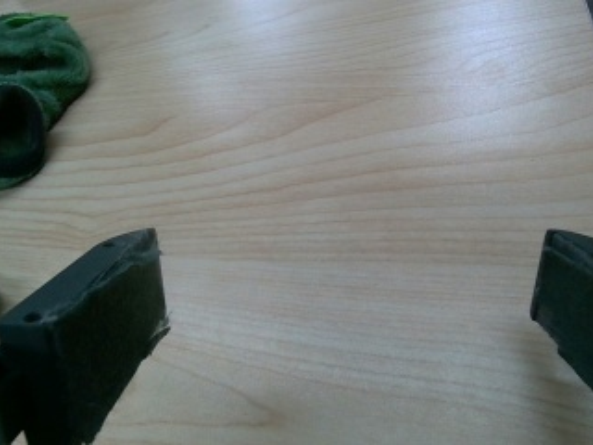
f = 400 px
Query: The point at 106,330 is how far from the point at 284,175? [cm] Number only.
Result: 10.8
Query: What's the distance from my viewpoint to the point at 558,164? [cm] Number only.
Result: 13.3
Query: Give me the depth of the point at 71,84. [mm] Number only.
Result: 258
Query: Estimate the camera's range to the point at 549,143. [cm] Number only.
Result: 13.9
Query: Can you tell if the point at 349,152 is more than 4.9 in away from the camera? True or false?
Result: True
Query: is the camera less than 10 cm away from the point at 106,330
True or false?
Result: True
